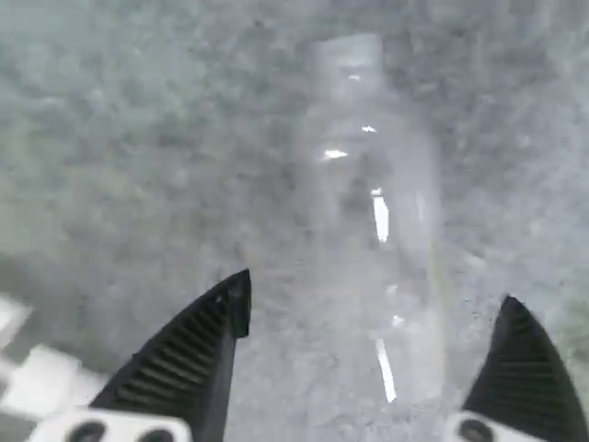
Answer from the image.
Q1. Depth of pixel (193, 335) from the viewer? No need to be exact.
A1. 10 cm

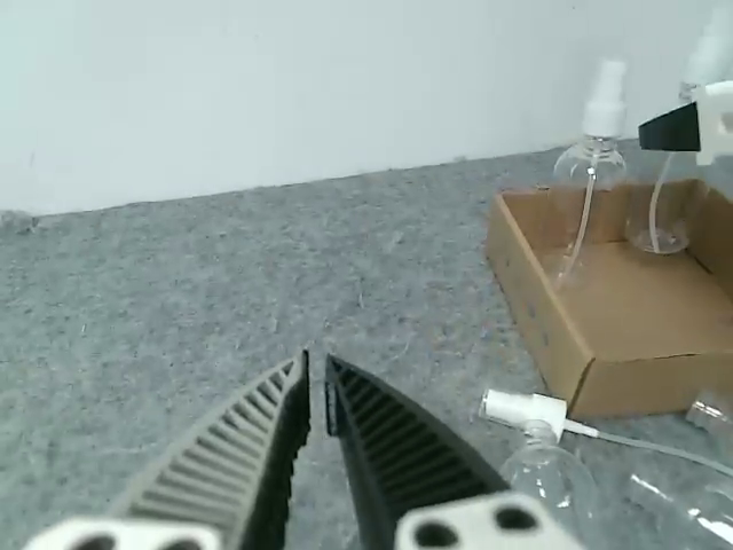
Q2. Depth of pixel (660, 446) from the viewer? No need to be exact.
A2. 31 cm

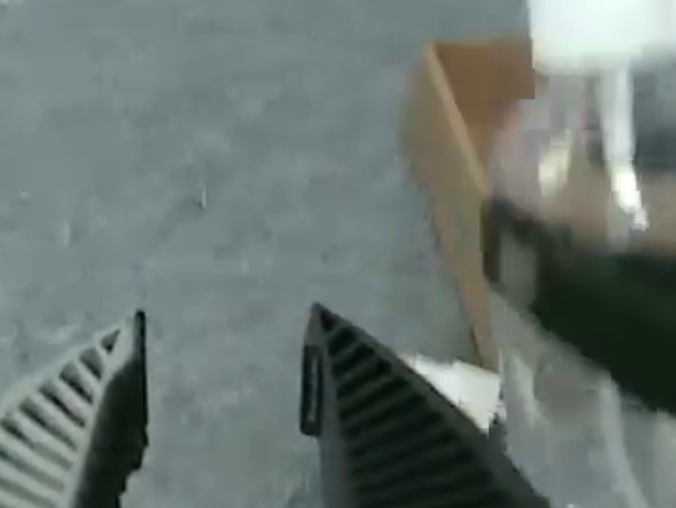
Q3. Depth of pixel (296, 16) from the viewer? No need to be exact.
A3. 56 cm

